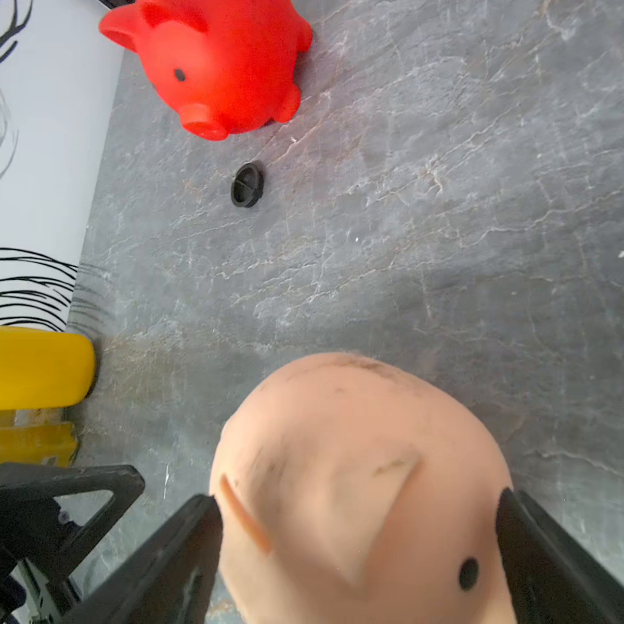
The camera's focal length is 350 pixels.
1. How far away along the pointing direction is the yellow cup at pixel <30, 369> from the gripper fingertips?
The yellow cup at pixel <30, 369> is 23.5 cm ahead.
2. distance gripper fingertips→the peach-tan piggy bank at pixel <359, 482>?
About 0.9 cm straight-line.
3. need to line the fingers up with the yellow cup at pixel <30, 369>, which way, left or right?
My answer: left.
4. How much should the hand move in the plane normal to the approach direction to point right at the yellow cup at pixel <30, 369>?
To center the yellow cup at pixel <30, 369> on the tool axis, the gripper moves 34.9 cm left and 12.6 cm down.
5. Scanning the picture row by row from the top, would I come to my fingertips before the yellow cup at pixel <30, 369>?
No.
